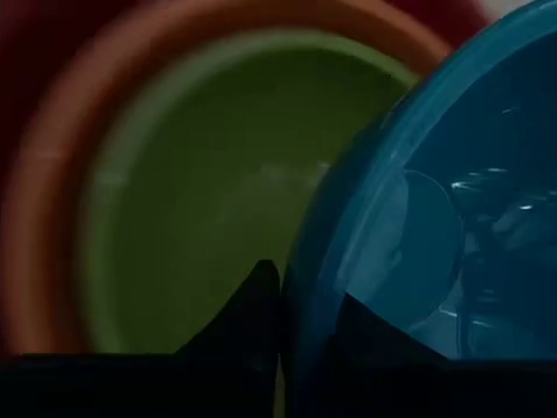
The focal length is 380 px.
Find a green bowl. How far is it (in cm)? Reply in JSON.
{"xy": [228, 138], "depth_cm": 18.5}
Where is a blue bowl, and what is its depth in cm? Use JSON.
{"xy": [457, 231], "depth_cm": 13.0}
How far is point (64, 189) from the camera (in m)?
0.144
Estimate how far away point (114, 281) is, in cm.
15.6
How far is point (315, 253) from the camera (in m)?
0.080
